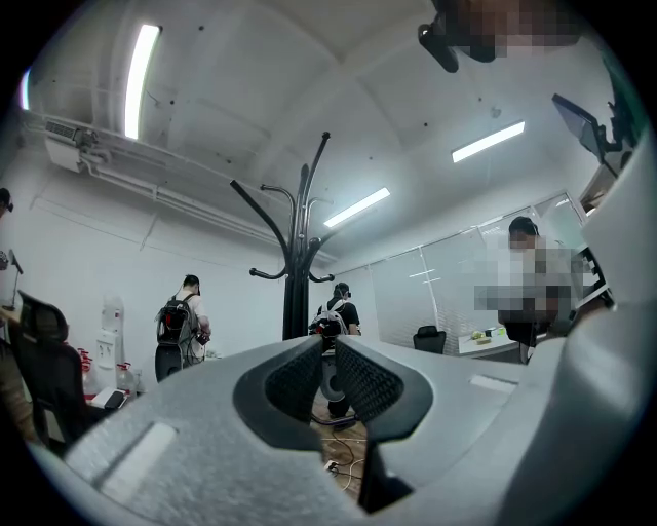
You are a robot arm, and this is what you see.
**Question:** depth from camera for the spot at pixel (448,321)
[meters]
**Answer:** Around 2.047 m.

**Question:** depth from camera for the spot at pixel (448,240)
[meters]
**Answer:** Around 2.370 m.

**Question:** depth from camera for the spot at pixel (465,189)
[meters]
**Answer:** Around 2.283 m.

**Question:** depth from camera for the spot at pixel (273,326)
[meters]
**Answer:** Around 2.750 m.

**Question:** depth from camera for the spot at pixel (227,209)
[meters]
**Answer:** Around 2.504 m.

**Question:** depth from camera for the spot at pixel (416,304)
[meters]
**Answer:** Around 2.481 m.

